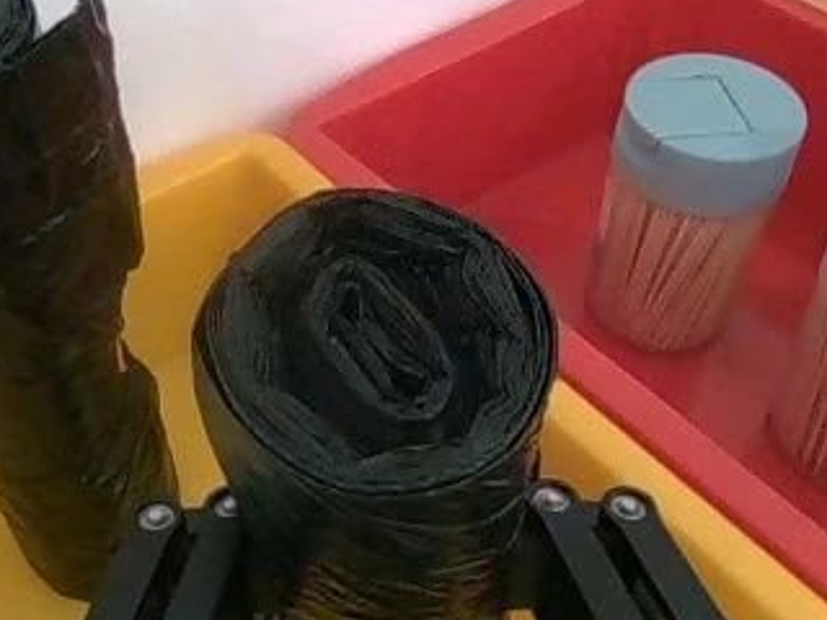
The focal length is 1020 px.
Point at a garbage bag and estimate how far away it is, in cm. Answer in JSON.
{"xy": [373, 337], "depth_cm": 13.2}
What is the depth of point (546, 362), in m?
0.126
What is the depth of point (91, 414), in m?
0.216
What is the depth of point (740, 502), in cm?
20.6
